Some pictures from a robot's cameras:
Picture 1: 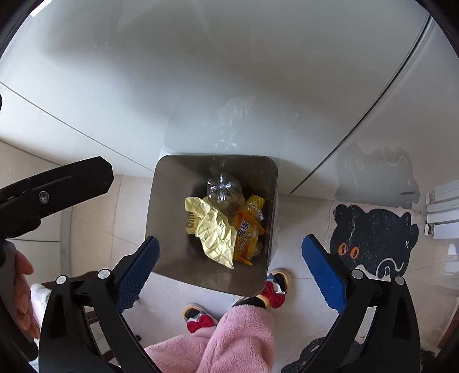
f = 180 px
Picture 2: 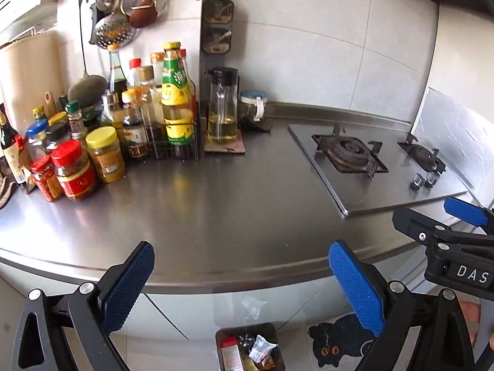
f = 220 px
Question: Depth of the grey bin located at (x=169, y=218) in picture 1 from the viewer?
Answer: Approximately 308 mm

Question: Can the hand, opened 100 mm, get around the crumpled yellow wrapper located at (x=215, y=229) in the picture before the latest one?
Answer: Yes

